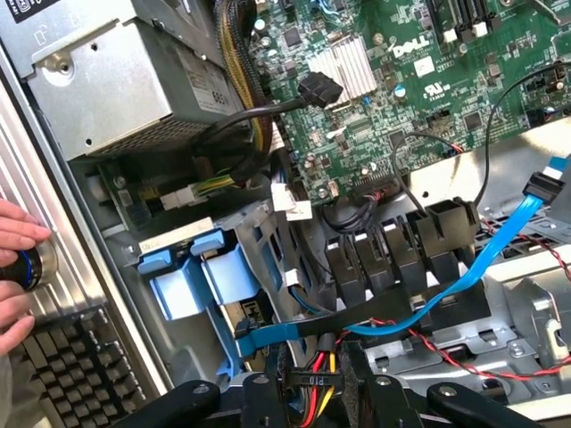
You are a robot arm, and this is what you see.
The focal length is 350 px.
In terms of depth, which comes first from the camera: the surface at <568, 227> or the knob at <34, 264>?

the surface at <568, 227>

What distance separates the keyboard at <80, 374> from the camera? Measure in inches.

approximately 14.6 in

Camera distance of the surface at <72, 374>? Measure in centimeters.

approximately 37.4 cm

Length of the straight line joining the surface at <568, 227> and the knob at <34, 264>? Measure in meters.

approximately 0.470 m

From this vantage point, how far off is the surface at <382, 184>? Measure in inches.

approximately 11.6 in

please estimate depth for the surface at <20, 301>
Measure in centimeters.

approximately 34.8 cm

